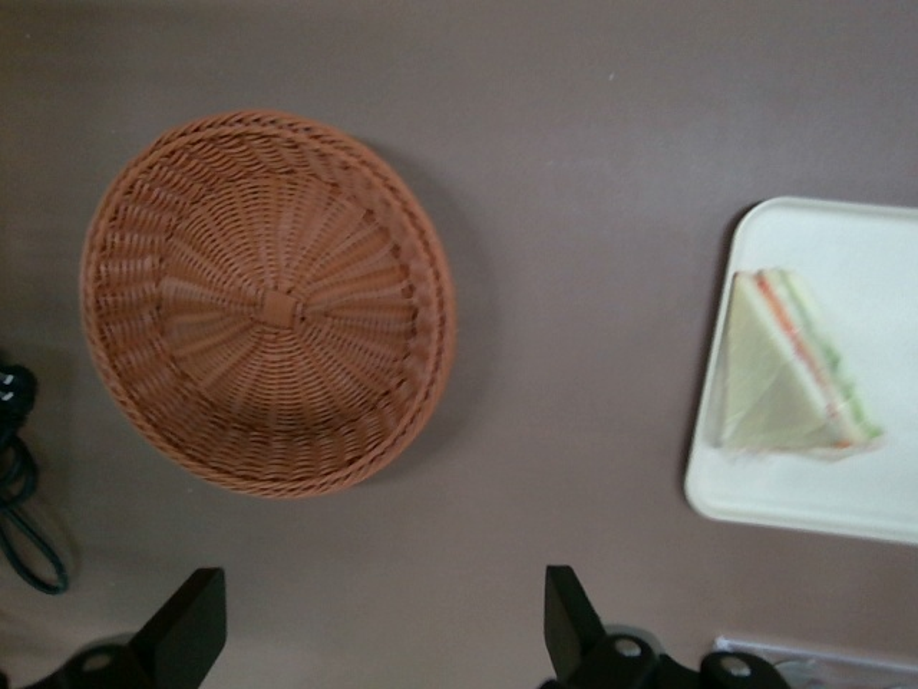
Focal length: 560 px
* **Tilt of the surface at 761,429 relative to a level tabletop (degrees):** 13
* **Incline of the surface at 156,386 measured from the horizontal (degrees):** 56
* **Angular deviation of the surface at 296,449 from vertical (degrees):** 38
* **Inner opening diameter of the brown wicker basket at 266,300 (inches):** 11
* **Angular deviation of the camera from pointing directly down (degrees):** 12
